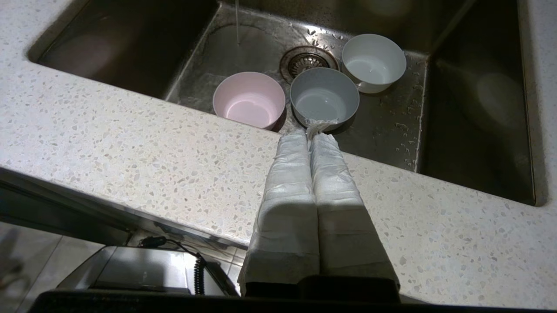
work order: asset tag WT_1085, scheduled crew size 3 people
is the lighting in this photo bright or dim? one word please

dim

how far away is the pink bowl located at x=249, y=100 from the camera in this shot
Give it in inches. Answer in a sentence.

The z-distance from the camera to the pink bowl located at x=249, y=100 is 20.4 inches.

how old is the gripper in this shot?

i can't tell its age from a photo.

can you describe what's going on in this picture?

a gripper with two fingers wrapped in white material is reaching over a speckled counter toward a metal sink. three round bowls, one pink, one grey and one white, sit in the sink around the drain. a thin stream of water seems to be running at the top, and part of a tiled floor shows at the lower left.

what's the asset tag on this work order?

it's WT_1085

